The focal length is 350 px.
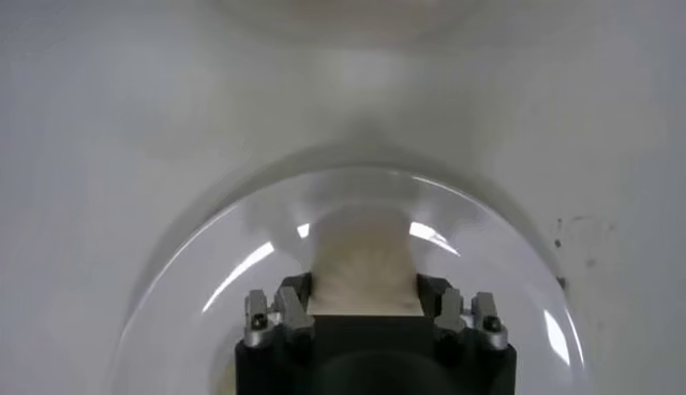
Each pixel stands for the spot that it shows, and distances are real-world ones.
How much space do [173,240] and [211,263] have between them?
4.0 cm

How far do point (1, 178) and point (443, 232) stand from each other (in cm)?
30.5

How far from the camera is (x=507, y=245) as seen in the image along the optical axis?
244mm

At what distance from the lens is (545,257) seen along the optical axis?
0.266 meters

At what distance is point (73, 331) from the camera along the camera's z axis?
0.237 metres

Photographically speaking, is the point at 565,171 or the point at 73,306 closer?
the point at 73,306

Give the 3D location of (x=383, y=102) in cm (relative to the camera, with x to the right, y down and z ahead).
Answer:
(2.7, -7.1, 25.9)

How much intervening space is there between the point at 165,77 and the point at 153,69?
10 mm

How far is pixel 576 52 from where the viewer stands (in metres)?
0.272

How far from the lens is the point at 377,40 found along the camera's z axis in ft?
0.851

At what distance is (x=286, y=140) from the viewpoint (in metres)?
0.253

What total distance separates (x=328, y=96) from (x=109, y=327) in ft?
0.728

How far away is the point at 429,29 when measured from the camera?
263mm

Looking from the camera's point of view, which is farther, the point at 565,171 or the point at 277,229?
the point at 565,171

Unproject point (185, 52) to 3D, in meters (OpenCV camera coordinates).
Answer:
(-0.116, -0.106, 0.251)

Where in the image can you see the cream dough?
(362, 263)

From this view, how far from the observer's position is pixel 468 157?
0.263 m
